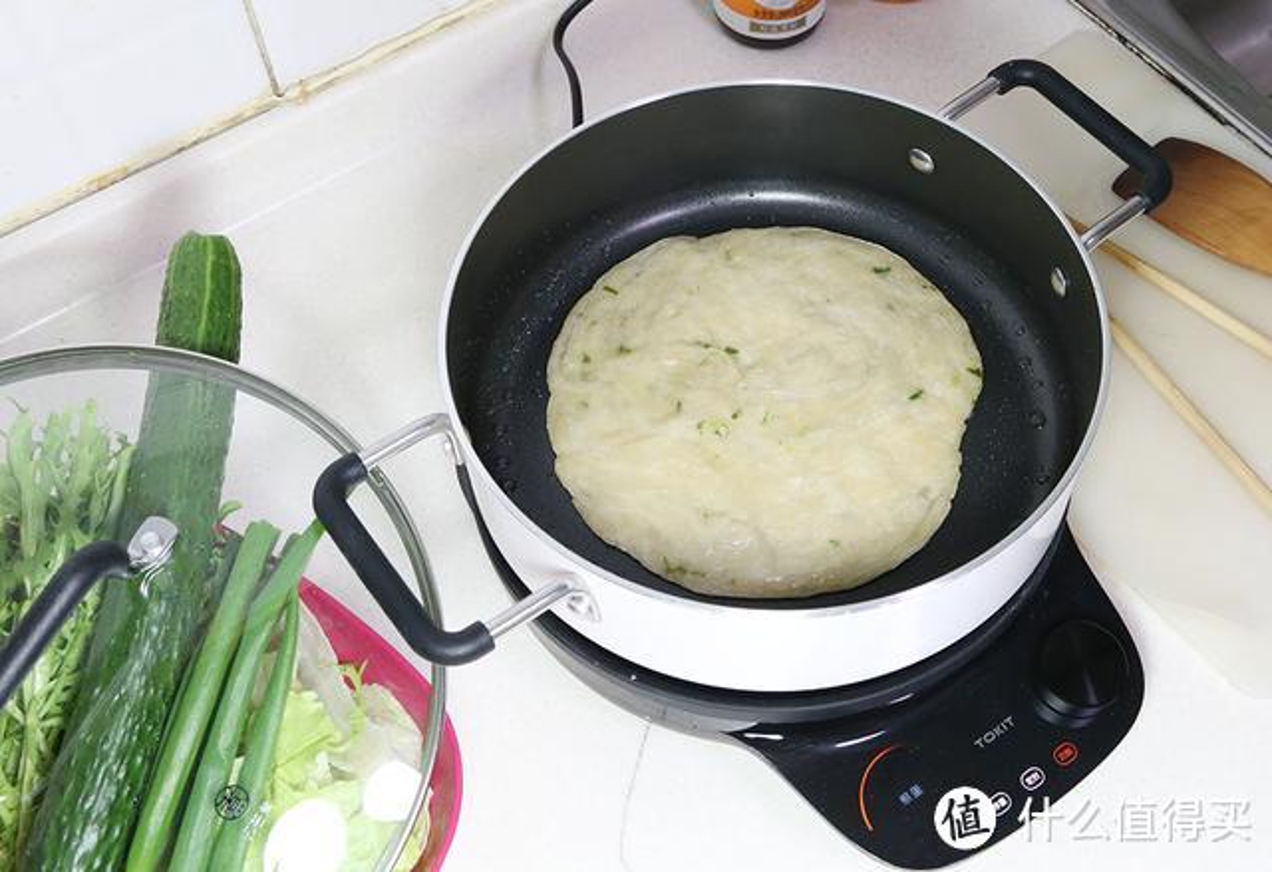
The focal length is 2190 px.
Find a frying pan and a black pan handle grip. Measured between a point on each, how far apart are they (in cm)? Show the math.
Frying pan: at (726, 191), depth ≈ 114.9 cm
Black pan handle grip: at (386, 573), depth ≈ 90.4 cm
Gap across the image ≈ 23.9 cm
Depth gap = 114.9 − 90.4 = 24.5 cm
Distance = √(gap across the image² + depth gap²) = √(23.9² + 24.5²) = 34.2 cm
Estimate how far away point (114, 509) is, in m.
0.941
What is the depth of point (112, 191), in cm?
112.9
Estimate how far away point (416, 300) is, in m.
1.156
